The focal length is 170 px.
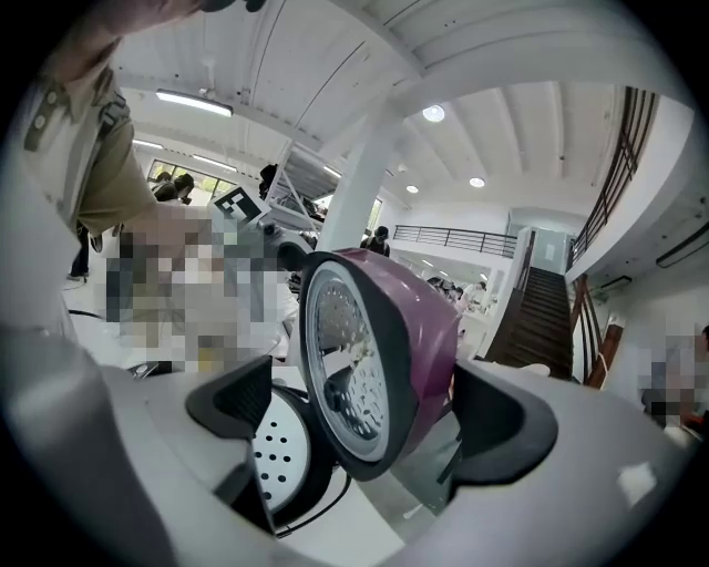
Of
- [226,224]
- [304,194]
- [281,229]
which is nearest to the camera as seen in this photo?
[226,224]

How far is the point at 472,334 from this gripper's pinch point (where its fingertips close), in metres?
2.941

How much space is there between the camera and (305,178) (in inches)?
55.87

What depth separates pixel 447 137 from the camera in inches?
140.29

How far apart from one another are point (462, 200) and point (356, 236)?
6303 mm

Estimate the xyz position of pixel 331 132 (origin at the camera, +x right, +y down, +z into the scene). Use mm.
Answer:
(-401, -2046, 1854)

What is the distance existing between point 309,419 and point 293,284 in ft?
8.464

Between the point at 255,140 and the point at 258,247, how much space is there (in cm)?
380.4

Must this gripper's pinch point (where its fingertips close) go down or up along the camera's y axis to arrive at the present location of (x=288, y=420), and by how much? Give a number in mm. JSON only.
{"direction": "down", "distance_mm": 184}

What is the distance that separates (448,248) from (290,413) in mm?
6679

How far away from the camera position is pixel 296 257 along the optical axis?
28.5 centimetres

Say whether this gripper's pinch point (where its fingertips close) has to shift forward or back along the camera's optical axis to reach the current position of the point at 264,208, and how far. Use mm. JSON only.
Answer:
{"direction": "forward", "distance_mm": 112}

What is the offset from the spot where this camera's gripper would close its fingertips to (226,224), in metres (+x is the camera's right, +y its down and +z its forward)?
(-0.165, -0.124, 0.068)

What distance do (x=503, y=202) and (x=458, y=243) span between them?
215.8 cm

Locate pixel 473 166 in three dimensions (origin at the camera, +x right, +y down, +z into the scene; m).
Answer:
(3.719, -3.720, 4.241)

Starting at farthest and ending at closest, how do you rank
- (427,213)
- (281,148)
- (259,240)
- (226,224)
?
(427,213), (281,148), (259,240), (226,224)

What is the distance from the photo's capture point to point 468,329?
7.697 feet

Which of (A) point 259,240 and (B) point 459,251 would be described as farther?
(B) point 459,251

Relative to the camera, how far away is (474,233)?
499.5cm

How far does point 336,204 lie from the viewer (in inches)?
44.23

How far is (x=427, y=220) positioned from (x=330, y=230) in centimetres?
664.4

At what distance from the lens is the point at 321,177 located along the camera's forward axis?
4.370 ft

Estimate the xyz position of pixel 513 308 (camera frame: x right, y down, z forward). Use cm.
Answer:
(188.7, 35.9, 161.6)

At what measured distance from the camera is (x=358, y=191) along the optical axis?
3.576ft

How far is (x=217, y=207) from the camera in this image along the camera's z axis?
16.5 centimetres

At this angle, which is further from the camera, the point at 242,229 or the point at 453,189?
the point at 453,189

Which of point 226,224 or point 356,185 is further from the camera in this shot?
point 356,185
